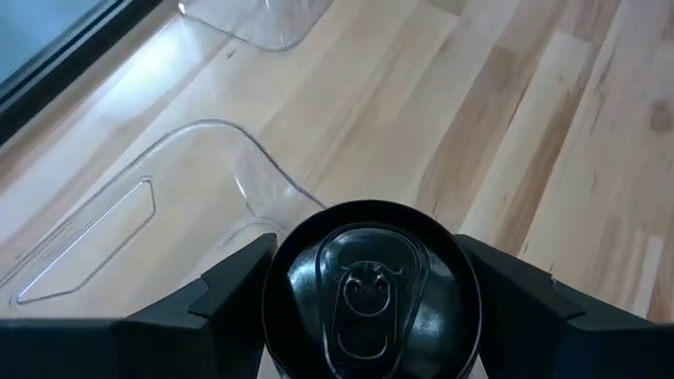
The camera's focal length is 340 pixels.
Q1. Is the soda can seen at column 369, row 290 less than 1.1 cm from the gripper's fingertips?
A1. no

